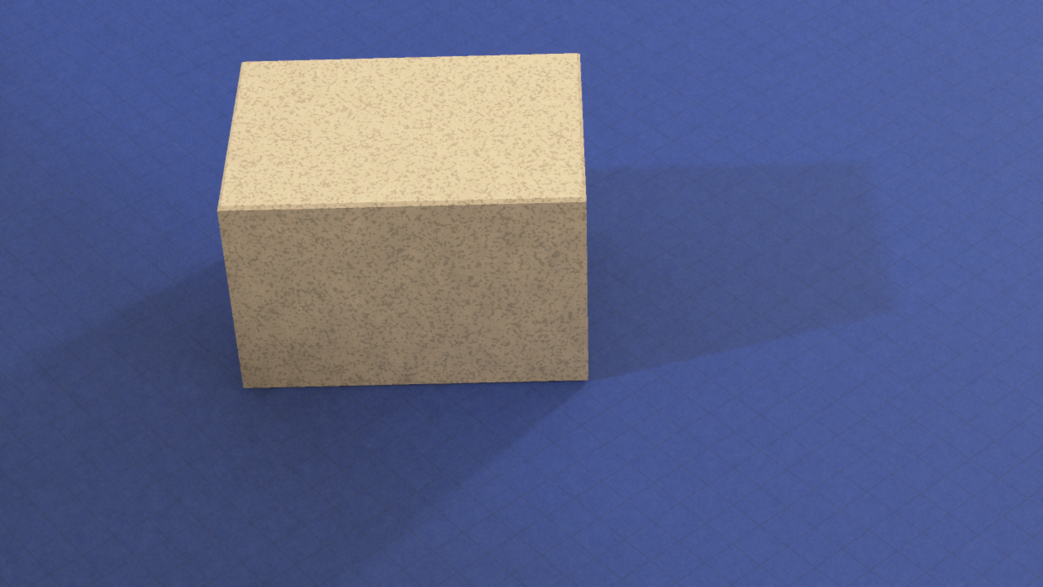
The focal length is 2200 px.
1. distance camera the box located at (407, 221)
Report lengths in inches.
19.8 inches
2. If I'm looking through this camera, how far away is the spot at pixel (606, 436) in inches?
20.5 inches
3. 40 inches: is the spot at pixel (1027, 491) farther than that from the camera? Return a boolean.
false
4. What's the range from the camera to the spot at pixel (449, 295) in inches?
20.3 inches
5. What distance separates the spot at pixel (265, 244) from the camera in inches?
19.9 inches
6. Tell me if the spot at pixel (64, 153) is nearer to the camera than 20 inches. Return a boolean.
false
